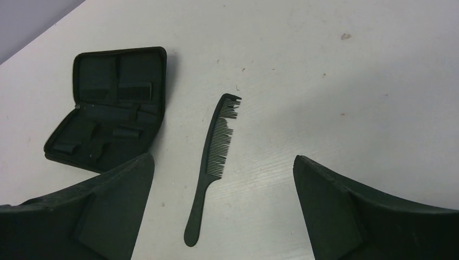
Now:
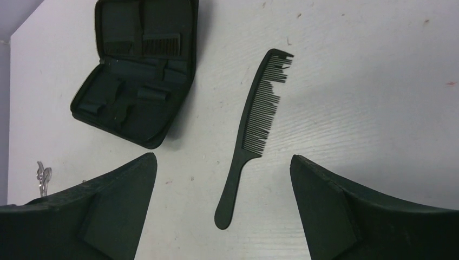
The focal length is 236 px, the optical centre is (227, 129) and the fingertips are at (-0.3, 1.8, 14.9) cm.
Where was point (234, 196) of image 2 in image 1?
[201, 214]
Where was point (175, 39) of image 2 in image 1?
[147, 87]
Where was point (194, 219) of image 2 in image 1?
[165, 242]
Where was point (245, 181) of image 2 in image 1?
[209, 200]
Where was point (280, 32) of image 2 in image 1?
[230, 81]
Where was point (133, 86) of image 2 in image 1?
[108, 127]
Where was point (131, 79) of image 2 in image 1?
[106, 121]
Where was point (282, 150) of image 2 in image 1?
[237, 171]
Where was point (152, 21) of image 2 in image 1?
[127, 73]
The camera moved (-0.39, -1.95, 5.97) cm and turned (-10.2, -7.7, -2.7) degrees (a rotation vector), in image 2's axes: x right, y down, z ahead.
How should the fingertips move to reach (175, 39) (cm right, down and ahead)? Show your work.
Match in image 1: (147, 87)
Lens distortion: small
With the camera's turn undone = (147, 87) rotated by (10.2, 7.7, 2.7) degrees = (181, 41)
Shift in x = 181 - 175 = 6 px, too small to triangulate
Depth ≈ 30.6 cm
Right of the camera = (x - centre x) · depth / focal length = (175 - 227) · 30.6 / 236 = -6.7 cm
Down from the camera = (y - centre y) · depth / focal length = (39 - 129) · 30.6 / 236 = -11.7 cm
From the fingertips = (right, down, depth) - fingertips = (-6.7, -11.7, 30.6) - (-0.3, 1.8, 14.9) = (-6.4, -13.5, 15.7) cm
Would closing now pinch that exact spot? no
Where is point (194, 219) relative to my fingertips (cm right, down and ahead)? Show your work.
Match in image 1: (165, 242)
Lens distortion: small
With the camera's turn undone = (165, 242) rotated by (10.2, 7.7, 2.7) degrees = (197, 190)
Shift in y = 190 - 219 = -29 px
Pixels from centre = 190 - 129 = 61 px
Depth = (focal length · move down - pixels from centre · move ahead) / shift = (236 · (-1.95) - 61 · 5.97) / (-29) = (-460.2 - 364.17) / (-29) = -824.37 / (-29) = 28.4 cm
Right of the camera = (x - centre x) · depth / focal length = (194 - 227) · 28.4 / 236 = -4.0 cm
Down from the camera = (y - centre y) · depth / focal length = (219 - 129) · 28.4 / 236 = 10.8 cm
From the fingertips = (right, down, depth) - fingertips = (-4.0, 10.8, 28.4) - (-0.3, 1.8, 14.9) = (-3.7, 9.0, 13.5) cm
Would closing now pinch that exact spot? no
